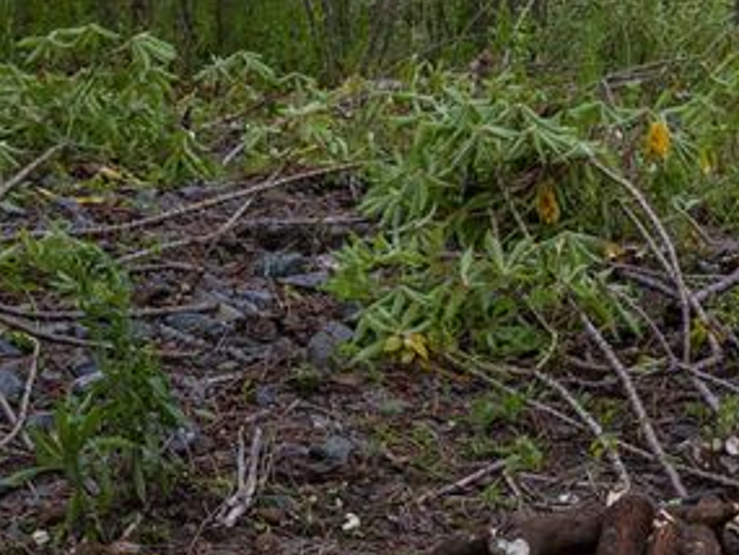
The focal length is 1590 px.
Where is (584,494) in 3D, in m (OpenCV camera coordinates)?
(0.50, 0.50, 3.61)

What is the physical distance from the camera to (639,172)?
199 inches

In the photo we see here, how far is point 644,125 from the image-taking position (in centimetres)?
514

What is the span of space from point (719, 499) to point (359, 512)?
0.81m

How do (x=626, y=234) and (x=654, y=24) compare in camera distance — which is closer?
(x=626, y=234)

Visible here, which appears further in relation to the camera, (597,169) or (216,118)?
(216,118)

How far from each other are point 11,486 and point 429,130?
1844mm

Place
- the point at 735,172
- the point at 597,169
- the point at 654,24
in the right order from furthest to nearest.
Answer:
1. the point at 654,24
2. the point at 735,172
3. the point at 597,169

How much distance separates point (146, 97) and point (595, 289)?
6.78 feet

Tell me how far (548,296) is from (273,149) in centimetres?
182

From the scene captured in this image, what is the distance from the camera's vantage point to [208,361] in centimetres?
427

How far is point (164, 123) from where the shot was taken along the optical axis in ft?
18.6

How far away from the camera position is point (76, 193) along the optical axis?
534 cm

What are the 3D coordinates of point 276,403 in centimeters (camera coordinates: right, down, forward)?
(-24, 32, 407)

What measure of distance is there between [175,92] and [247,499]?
3.52 metres

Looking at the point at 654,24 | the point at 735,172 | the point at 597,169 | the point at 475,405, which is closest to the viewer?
the point at 475,405

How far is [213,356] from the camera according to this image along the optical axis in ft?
14.1

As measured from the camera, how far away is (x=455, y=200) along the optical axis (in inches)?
190

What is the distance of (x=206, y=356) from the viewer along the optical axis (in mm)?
4298

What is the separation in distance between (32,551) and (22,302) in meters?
1.27

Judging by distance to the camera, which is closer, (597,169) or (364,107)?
(597,169)

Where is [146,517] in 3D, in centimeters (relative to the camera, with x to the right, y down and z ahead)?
(-49, 53, 348)

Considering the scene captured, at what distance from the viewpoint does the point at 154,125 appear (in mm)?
5639
